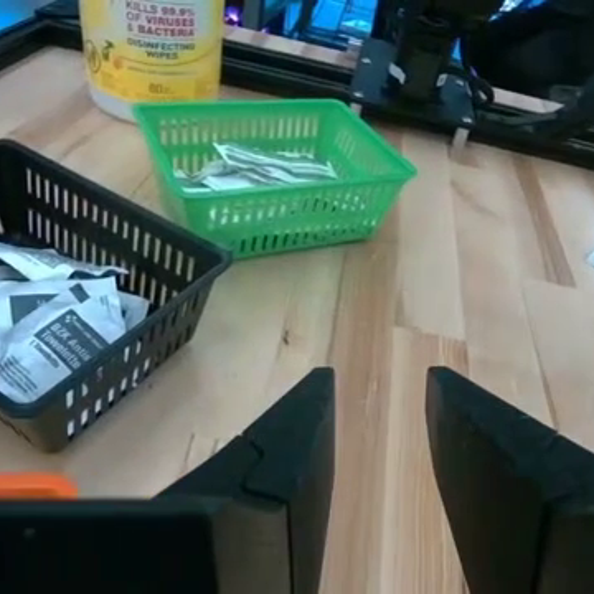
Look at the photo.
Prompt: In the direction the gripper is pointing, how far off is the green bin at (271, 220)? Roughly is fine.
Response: 22 cm from the fingertips.

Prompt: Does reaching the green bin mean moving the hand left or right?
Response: Left, no doubt.

